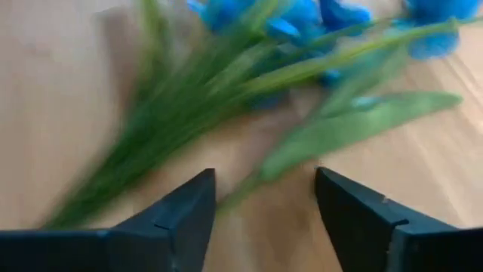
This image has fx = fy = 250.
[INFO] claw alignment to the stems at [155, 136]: 5.3 centimeters left / 1.6 centimeters up
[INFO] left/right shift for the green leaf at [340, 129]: 2.9 centimeters right
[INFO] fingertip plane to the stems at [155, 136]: 1.0 centimeters
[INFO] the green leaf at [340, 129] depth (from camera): 10.3 centimeters
